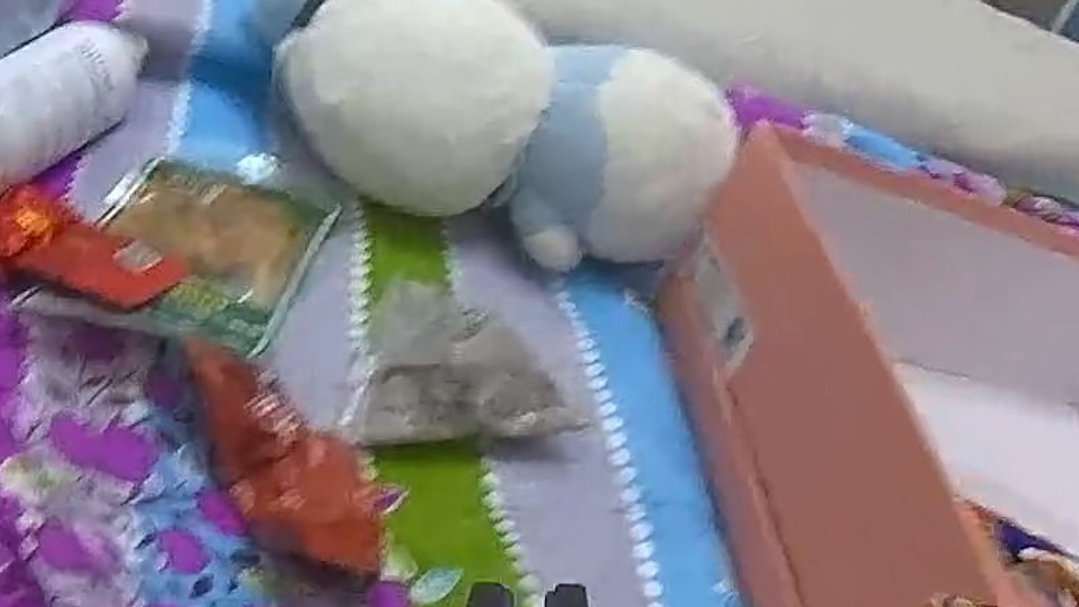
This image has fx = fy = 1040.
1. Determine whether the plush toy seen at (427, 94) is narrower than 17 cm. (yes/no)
yes
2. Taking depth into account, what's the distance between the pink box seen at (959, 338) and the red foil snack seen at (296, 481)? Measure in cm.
41.7 cm
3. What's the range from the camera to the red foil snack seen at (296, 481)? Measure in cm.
36.4 cm
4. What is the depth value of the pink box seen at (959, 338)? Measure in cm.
59.4 cm
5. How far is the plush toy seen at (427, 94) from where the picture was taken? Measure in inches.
18.6 in
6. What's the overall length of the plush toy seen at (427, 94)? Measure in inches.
9.4 in
